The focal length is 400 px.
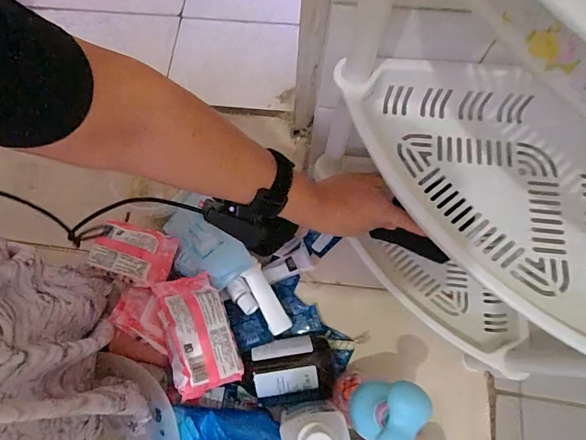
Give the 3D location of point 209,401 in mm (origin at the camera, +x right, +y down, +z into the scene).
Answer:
(-121, 261, 568)

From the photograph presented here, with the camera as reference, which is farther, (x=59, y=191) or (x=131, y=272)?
(x=59, y=191)

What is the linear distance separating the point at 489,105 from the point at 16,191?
30.25 inches

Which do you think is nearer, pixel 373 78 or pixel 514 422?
pixel 373 78

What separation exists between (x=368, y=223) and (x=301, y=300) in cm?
23.2

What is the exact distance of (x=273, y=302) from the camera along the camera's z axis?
1.979 ft

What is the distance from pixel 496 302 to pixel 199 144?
492 mm

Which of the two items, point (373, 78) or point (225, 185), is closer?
point (225, 185)

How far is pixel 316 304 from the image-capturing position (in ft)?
2.148

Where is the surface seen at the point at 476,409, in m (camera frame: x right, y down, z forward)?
(0.273, 0.285, 0.633)

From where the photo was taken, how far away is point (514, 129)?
0.446m

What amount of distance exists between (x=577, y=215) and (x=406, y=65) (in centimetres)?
21.9

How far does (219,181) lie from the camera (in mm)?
347

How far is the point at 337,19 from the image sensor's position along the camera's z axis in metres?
0.378

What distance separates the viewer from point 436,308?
602 mm

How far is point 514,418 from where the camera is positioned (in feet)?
1.897

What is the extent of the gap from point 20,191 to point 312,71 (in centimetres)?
57.2

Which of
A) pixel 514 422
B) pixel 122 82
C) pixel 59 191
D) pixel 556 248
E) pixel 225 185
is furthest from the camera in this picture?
pixel 59 191

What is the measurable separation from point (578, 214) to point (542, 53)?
28.4cm

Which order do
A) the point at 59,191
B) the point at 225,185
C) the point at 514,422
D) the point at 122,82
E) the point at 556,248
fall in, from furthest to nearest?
the point at 59,191 > the point at 514,422 > the point at 556,248 > the point at 225,185 > the point at 122,82

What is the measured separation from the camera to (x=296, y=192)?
0.413m

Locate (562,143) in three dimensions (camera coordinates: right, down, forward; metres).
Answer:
(0.280, -0.080, 0.450)

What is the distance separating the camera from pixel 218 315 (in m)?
0.549
